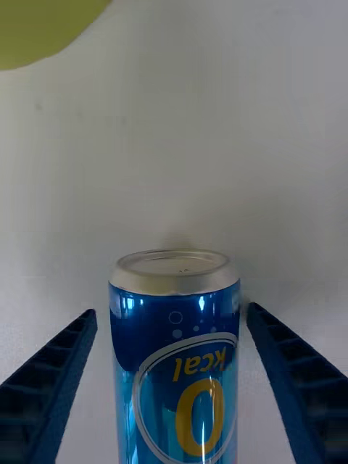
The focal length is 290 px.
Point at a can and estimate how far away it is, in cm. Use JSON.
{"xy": [174, 334], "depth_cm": 9.2}
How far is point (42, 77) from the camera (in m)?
0.138
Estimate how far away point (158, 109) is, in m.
0.133
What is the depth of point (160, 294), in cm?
9.2
